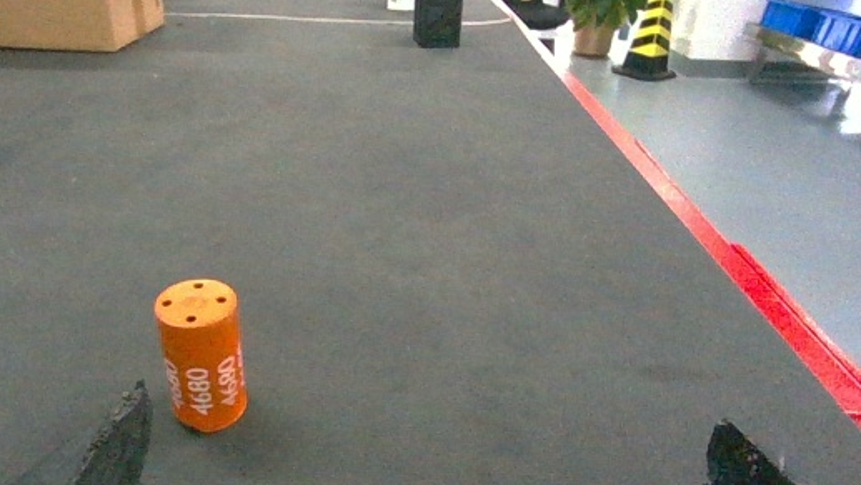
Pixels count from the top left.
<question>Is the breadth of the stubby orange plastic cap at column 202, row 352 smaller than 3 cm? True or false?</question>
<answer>False.</answer>
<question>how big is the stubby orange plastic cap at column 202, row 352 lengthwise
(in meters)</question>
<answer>Around 0.091 m.</answer>
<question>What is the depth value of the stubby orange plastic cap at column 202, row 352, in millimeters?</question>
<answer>Around 359 mm.</answer>
